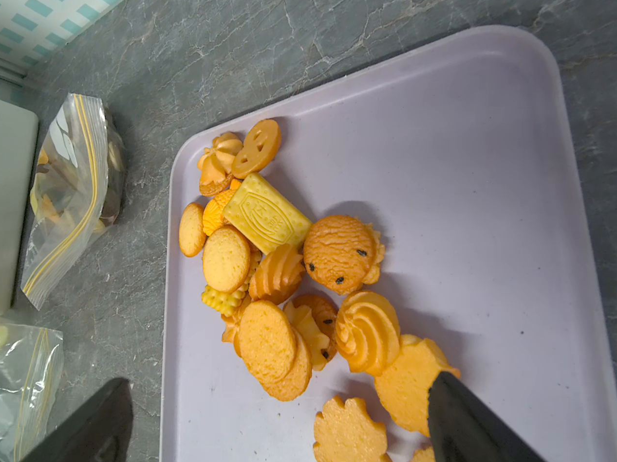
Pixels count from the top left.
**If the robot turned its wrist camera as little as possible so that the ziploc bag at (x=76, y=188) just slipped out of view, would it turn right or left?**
right

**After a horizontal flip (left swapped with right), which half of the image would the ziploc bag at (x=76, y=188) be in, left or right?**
right

